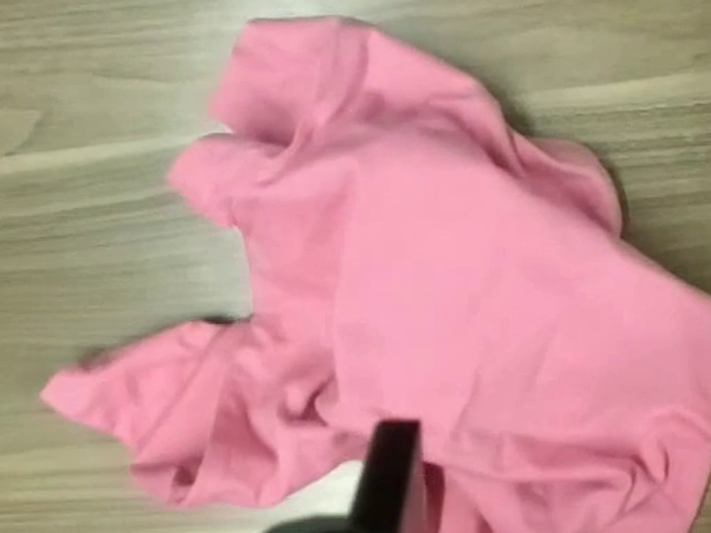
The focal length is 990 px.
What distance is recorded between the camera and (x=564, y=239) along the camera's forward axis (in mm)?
362

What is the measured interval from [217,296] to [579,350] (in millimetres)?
164

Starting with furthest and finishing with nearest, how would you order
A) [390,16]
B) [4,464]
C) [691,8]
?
[4,464] > [390,16] > [691,8]

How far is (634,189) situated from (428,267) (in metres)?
0.100

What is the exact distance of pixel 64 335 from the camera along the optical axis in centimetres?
46.6

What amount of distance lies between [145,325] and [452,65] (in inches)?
6.98

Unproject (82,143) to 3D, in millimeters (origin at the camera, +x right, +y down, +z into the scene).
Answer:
(-116, -53, 457)

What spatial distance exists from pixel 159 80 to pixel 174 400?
0.137 metres

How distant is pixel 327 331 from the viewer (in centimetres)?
40.5

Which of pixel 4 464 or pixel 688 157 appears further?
pixel 4 464

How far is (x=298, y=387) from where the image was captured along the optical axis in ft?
1.296

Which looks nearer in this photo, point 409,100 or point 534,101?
point 409,100

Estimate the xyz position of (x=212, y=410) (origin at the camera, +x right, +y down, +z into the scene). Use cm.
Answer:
(-5.8, 6.1, 42.3)

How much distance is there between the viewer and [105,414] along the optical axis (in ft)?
1.464

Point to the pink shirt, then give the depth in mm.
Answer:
(486, 302), 366 mm

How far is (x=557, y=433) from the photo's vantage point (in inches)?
15.03

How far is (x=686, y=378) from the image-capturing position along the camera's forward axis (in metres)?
0.377

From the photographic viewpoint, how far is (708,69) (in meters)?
0.388
